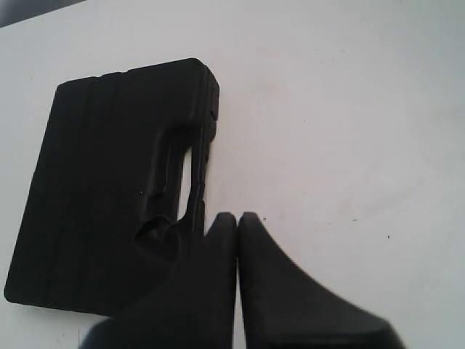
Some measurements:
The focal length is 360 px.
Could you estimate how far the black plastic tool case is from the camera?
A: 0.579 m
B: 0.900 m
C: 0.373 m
C
